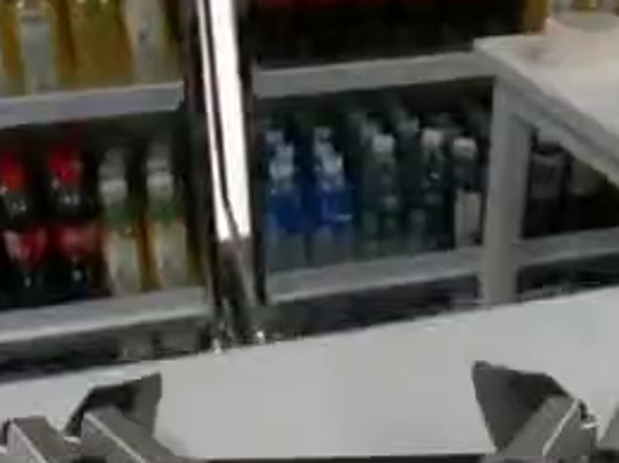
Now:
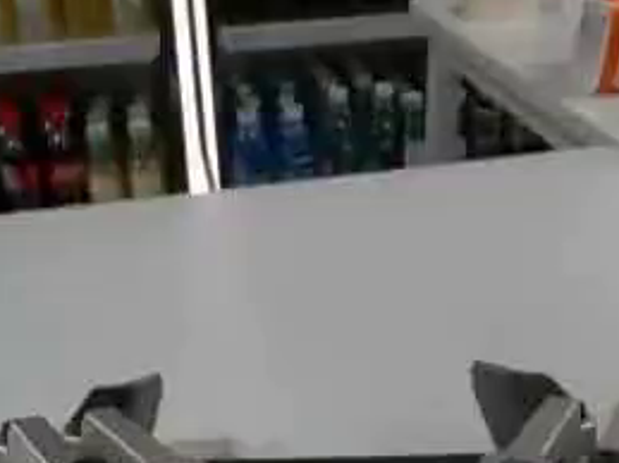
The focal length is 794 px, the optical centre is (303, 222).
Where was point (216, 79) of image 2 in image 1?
[247, 129]
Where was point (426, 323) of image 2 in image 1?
out of view
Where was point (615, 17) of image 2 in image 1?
out of view
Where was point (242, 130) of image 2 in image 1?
[274, 184]
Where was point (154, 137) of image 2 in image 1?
[177, 195]
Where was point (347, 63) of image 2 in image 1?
[388, 104]
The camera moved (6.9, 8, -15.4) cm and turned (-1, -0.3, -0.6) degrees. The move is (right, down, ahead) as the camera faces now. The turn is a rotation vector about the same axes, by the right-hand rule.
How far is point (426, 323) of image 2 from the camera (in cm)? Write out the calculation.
In image 1: out of view, so can't triangulate
Depth ≈ 44.3 cm
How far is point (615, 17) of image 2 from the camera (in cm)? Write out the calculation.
In image 1: out of view, so can't triangulate
Depth ≈ 74.2 cm
